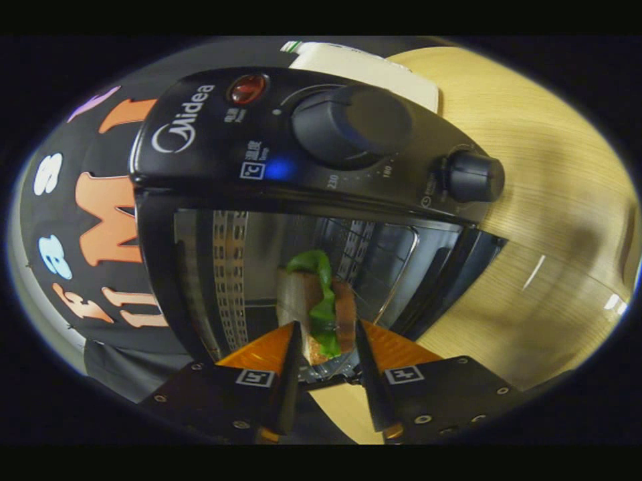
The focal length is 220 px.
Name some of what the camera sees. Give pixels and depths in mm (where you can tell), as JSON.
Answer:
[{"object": "sandwich", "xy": [319, 307]}, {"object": "pale wood-grain counter", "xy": [560, 220]}, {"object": "toaster oven", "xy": [293, 201], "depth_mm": 79}]

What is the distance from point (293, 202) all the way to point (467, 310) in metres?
0.157

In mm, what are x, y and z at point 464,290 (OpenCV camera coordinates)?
(111, 43, 139)

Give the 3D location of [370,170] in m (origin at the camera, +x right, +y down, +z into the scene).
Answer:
(0.018, -0.031, 0.077)

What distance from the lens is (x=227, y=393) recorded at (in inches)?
2.07

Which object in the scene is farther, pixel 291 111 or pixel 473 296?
pixel 473 296

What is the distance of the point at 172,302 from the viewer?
0.270 ft

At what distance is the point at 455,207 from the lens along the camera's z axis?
0.103 meters

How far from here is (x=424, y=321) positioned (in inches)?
6.52

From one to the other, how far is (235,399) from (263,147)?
0.313ft

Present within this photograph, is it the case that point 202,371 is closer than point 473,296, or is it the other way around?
point 202,371

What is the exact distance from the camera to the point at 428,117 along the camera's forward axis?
0.073 metres

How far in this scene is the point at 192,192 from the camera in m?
0.064

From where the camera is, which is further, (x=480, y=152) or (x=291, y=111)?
(x=480, y=152)

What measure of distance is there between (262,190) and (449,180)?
8.5 centimetres

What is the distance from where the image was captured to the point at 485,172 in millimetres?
74

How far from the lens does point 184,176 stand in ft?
0.189

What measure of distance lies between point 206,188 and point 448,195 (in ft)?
0.356
